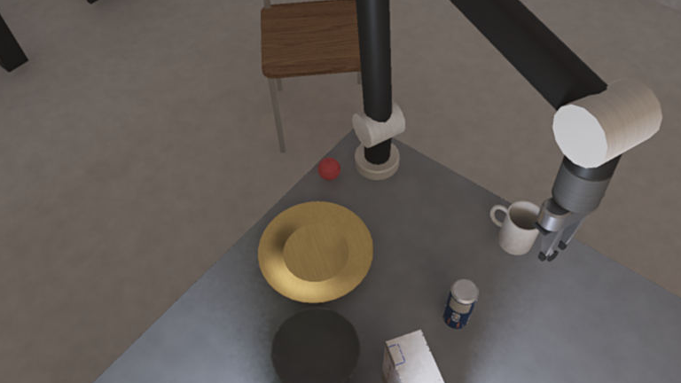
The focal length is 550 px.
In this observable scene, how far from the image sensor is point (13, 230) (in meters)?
2.18

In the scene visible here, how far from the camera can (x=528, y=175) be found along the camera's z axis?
7.469 ft

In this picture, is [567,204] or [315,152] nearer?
[567,204]

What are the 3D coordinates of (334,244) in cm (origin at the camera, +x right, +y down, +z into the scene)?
(-1.3, 12.1, 127.5)

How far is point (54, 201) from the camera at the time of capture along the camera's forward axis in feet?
7.41

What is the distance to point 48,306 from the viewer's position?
6.536 ft

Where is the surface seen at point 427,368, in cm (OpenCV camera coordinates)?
(14.0, 28.3, 88.9)

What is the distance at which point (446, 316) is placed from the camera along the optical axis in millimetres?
1135

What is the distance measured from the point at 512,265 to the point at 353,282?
1.183 ft

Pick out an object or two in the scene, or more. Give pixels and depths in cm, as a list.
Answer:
- can (460, 303): 105.3 cm
- plate (315, 252): 126.4 cm
- bowl (316, 351): 113.1 cm
- ball (329, 168): 134.3 cm

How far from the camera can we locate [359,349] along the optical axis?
3.597 ft

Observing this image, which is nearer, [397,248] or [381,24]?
[381,24]

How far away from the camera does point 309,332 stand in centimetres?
115.3

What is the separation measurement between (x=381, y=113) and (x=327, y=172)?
0.693ft

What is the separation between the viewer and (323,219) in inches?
51.59

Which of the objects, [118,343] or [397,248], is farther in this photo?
[118,343]

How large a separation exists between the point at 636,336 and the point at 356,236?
61.9 centimetres

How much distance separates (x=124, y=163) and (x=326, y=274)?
1.48 m
